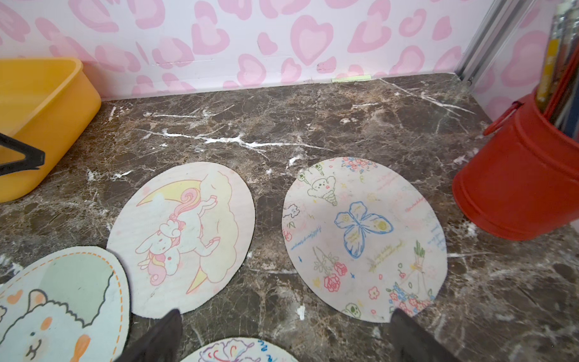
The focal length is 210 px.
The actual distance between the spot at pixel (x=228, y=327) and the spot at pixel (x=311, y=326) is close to eight centimetres.
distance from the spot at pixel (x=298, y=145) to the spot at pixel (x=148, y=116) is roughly twenty-eight centimetres
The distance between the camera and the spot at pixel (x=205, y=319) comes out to twenty-one centimetres.
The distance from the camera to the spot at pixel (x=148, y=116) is thirty-seven centimetres.
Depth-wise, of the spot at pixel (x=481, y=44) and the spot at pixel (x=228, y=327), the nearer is the spot at pixel (x=228, y=327).
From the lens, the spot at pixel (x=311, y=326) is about twenty centimetres away.
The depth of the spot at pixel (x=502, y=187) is twenty centimetres.
